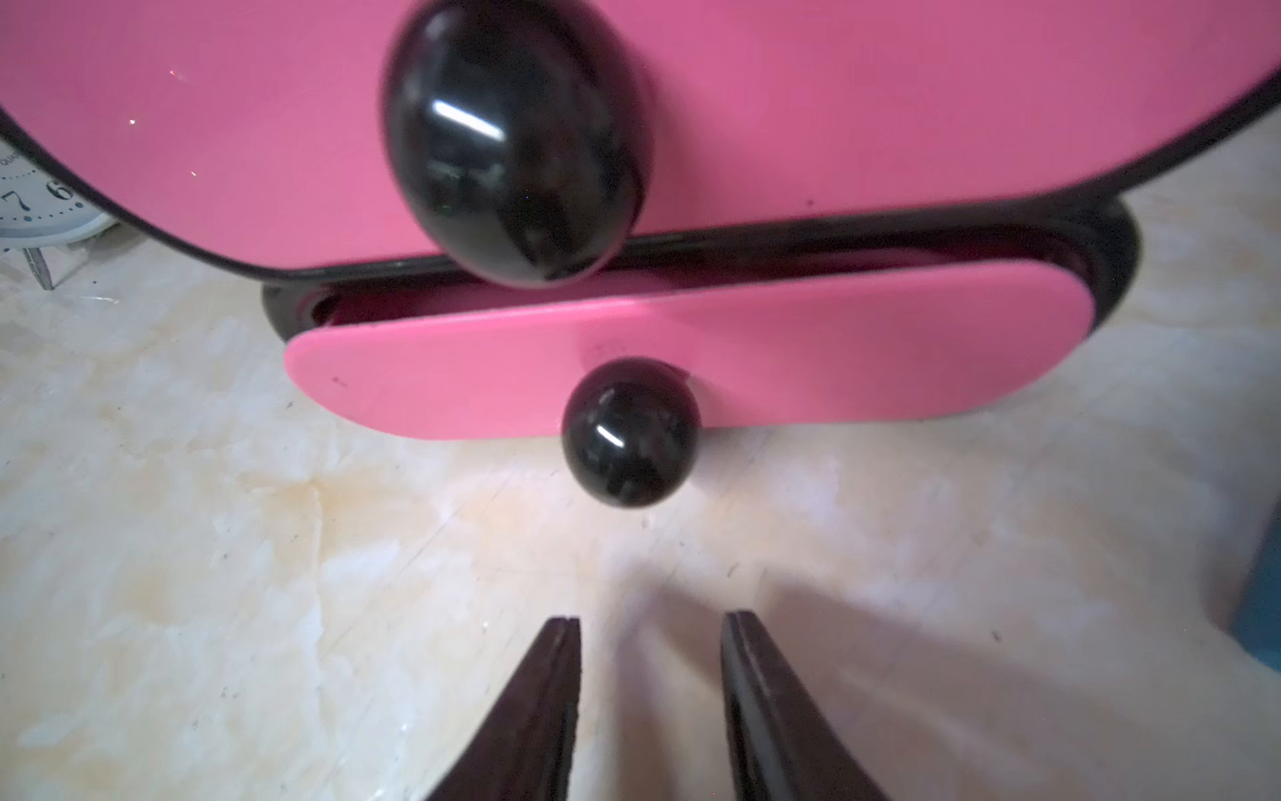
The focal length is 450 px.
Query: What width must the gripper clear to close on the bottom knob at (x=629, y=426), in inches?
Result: Around 1.1 inches.
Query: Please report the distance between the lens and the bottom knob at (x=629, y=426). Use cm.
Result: Around 8.8 centimeters.
